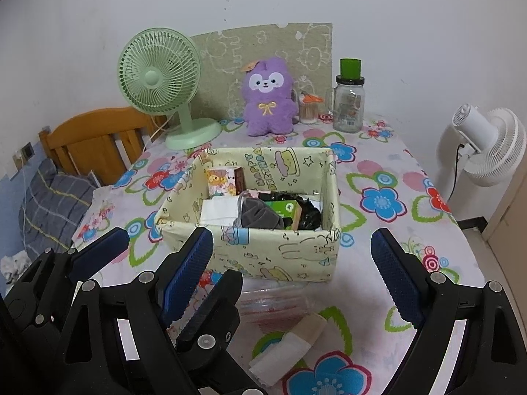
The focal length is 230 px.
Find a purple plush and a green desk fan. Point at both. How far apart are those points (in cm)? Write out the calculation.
Purple plush: at (269, 110), depth ≈ 54.5 cm
Green desk fan: at (159, 66), depth ≈ 38.5 cm
Offset across the image ≈ 23.8 cm
Depth offset = 54.5 - 38.5 = 16.0 cm
Total distance = √(offset across the image² + depth offset²) = √(23.8² + 16.0²) = 28.7 cm
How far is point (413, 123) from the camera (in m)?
0.695
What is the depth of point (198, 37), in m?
0.546
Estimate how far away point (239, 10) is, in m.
0.506
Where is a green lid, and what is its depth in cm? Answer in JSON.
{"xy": [349, 65], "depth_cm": 47.9}
